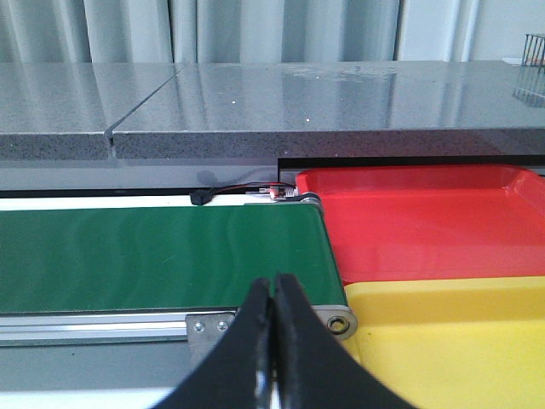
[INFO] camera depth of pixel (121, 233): 37 cm
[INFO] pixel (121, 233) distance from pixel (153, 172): 23 cm
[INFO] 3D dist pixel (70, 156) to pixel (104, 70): 51 cm
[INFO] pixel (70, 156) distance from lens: 56 cm
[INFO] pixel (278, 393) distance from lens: 10 cm
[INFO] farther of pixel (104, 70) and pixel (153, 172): pixel (104, 70)
